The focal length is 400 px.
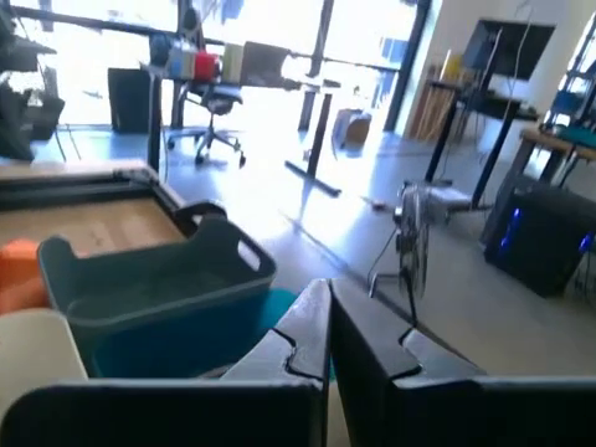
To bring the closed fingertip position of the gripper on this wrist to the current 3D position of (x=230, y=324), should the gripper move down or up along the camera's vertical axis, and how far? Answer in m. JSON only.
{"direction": "down", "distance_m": 0.077}

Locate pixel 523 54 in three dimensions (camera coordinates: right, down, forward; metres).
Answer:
(1.481, -1.114, 2.616)

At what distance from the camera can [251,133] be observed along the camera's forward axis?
422.2 centimetres

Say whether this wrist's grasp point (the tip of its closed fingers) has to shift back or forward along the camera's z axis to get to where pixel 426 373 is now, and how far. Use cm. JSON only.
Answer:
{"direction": "back", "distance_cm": 5.1}

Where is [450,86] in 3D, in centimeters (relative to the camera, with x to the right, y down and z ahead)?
(113.0, -101.9, 296.9)

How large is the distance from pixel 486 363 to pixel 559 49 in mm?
3900

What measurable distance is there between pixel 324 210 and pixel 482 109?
4.481 ft

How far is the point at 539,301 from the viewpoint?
239.7cm

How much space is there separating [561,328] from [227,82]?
2.310 meters

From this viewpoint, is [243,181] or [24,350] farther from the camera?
[243,181]

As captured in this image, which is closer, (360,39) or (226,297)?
(226,297)

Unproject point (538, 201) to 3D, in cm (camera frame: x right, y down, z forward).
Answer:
(147.6, -13.3, 245.2)

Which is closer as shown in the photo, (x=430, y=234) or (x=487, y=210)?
(x=430, y=234)

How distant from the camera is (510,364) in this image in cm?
182.5

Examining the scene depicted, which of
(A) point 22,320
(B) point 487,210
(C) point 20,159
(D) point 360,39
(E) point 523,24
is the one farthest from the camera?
(D) point 360,39

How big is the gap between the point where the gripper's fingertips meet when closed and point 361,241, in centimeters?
254.8

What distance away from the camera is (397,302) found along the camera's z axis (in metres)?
2.055

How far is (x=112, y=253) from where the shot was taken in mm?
425

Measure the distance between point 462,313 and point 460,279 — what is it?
370mm

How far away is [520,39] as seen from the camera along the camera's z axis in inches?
102.23

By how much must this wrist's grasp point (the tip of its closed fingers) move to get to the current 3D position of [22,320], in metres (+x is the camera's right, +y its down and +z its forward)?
(-0.210, 0.052, 0.177)

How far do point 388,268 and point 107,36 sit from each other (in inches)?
112.70

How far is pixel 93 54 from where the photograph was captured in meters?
3.212

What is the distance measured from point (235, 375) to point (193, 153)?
360.3 cm

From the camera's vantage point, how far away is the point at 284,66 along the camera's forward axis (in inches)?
106.23

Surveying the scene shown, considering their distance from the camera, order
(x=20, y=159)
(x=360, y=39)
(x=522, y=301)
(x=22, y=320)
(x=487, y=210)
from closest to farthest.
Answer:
1. (x=22, y=320)
2. (x=20, y=159)
3. (x=522, y=301)
4. (x=487, y=210)
5. (x=360, y=39)

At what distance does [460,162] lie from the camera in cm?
413.9
